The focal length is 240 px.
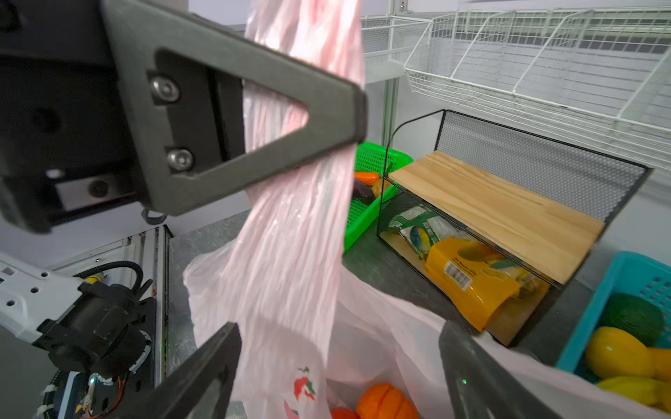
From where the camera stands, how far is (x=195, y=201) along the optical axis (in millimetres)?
85

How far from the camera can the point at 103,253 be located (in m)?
0.561

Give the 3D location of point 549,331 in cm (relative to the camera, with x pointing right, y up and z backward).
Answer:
(34.9, -20.1, -38.9)

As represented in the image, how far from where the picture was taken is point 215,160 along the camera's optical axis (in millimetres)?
93

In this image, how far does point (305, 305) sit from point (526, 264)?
32.7 cm

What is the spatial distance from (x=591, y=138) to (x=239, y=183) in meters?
0.425

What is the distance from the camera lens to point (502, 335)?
14.75 inches

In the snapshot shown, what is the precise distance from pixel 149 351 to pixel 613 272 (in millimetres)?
719

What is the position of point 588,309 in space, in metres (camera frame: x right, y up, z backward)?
(0.324, -0.132, -0.305)

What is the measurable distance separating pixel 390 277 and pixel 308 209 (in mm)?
432

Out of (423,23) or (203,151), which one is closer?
(203,151)

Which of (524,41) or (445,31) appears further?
(445,31)

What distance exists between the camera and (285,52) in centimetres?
7.6

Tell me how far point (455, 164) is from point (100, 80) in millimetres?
505

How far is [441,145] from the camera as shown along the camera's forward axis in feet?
1.689

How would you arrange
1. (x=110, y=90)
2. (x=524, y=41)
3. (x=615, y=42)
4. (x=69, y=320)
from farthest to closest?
1. (x=524, y=41)
2. (x=615, y=42)
3. (x=69, y=320)
4. (x=110, y=90)

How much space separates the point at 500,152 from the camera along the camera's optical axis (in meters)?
0.432

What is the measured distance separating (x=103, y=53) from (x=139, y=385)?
1.546 feet

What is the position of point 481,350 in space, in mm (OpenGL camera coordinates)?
(45, -44, -74)

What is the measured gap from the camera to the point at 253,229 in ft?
0.312

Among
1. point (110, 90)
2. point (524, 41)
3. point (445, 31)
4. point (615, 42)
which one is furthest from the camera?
point (445, 31)

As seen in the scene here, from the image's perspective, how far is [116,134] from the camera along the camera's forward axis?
81 mm

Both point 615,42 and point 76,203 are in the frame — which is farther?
point 615,42
